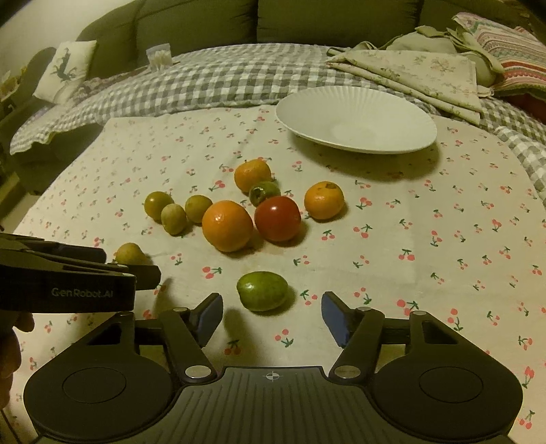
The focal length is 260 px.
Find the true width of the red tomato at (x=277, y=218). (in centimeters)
3.6
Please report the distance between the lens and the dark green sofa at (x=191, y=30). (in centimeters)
72.1
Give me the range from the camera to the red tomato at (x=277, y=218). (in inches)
7.7
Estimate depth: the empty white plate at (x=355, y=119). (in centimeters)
33.5
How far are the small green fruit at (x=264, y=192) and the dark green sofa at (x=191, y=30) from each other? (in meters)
0.974
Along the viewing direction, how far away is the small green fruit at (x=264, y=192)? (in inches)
8.5
